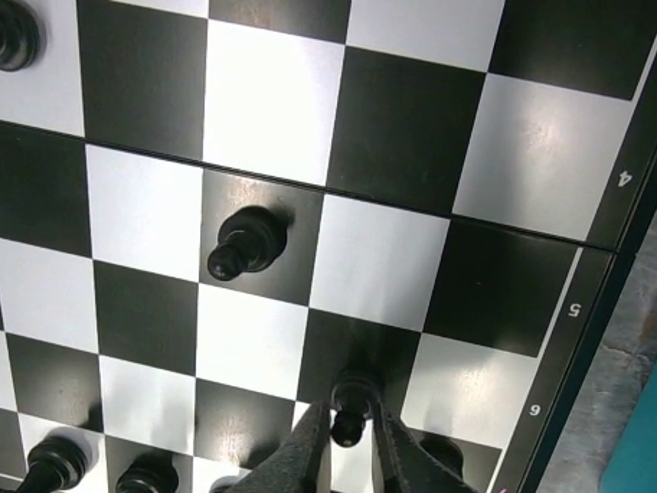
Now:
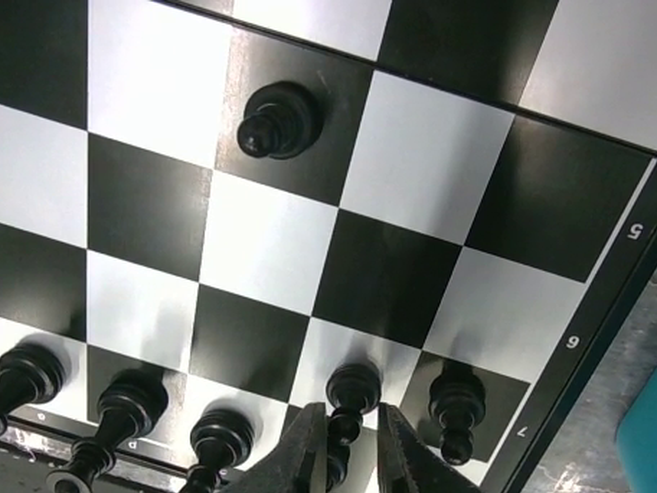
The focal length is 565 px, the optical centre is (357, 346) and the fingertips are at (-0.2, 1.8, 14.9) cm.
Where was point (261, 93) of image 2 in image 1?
[230, 220]
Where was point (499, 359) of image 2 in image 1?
[470, 429]
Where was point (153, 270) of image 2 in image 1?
[156, 369]
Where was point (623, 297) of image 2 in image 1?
[573, 368]
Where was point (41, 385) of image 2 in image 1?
[65, 474]
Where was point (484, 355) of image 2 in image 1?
[456, 426]
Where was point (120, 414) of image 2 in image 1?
out of view
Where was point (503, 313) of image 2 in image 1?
[467, 389]
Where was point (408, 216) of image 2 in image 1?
[369, 311]
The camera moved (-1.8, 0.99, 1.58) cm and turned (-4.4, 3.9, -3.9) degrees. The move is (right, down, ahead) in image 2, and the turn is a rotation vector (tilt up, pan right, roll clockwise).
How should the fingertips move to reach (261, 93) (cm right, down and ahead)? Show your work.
Match in image 1: (230, 220)
Lens distortion: small
With the camera's turn undone = (230, 220) rotated by (4.4, -3.9, 3.9) degrees = (197, 161)
Shift in y = 161 − 93 = 68 px
Pixels from centre = 161 − 346 = -185 px
Depth = (focal length × move down − pixels from centre × move ahead) ÷ shift = (565 × 0.99 − (-185) × 1.58) ÷ 68 = (559.35 − (-292.3)) ÷ 68 = 851.65 ÷ 68 = 12.5 cm
Right of the camera = (x − centre x) × depth ÷ focal length = (261 − 357) × 12.5 ÷ 565 = -2.1 cm
Down from the camera = (y − centre y) × depth ÷ focal length = (93 − 346) × 12.5 ÷ 565 = -5.6 cm
Offset = (right, down, depth) − fingertips = (-2.1, -5.6, 12.5) − (-0.2, 1.8, 14.9) = (-1.9, -7.4, -2.4) cm
Between the fingers? no
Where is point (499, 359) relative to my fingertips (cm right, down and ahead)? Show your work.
Match in image 1: (470, 429)
Lens distortion: small
With the camera's turn undone = (470, 429) rotated by (4.4, -3.9, 3.9) degrees = (425, 390)
Shift in x = 425 − 499 = -74 px
Pixels from centre = 425 − 357 = 68 px
Depth = (focal length × move right − pixels from centre × move ahead) ÷ shift = (565 × (-1.8) − 68 × 1.58) ÷ (-74) = (-1017 − 107.44) ÷ (-74) = -1124.44 ÷ (-74) = 15.2 cm
Right of the camera = (x − centre x) × depth ÷ focal length = (499 − 357) × 15.2 ÷ 565 = 3.8 cm
Down from the camera = (y − centre y) × depth ÷ focal length = (359 − 346) × 15.2 ÷ 565 = 0.3 cm
Offset = (right, down, depth) − fingertips = (3.8, 0.3, 15.2) − (-0.2, 1.8, 14.9) = (4.0, -1.5, 0.3) cm
Between the fingers? maybe
